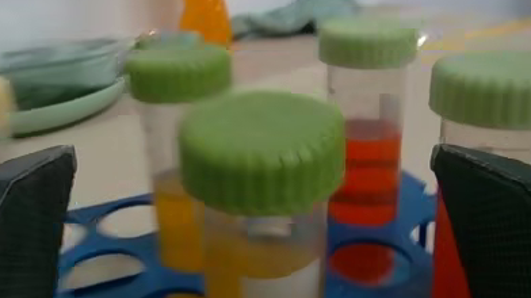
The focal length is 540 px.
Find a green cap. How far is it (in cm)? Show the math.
Location: (263, 155)
Endpoints: (180, 157), (344, 150)
Span in the image = sqrt((344 - 180)^2 + (157 - 150)^2) = 164 px
True span: about 3.2 cm
Distance = focal length * true span / span in the image = 540 * 3.2 / 164 = 10.5 cm
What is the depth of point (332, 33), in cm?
18.2
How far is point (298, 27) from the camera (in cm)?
71.2
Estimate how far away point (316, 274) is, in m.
0.116
